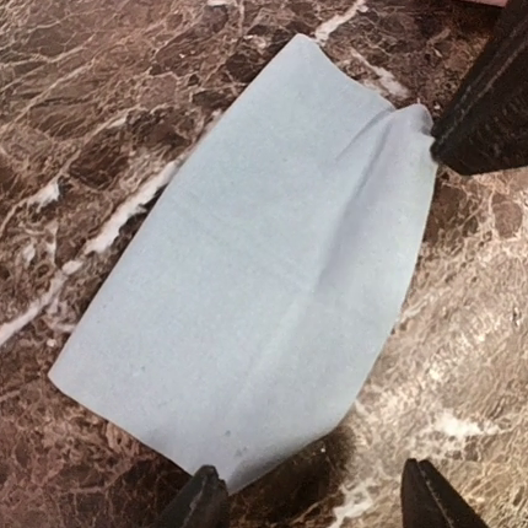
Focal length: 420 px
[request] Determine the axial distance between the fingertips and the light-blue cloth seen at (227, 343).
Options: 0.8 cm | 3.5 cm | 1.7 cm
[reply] 3.5 cm
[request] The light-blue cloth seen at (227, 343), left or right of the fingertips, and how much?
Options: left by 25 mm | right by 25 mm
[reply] left by 25 mm
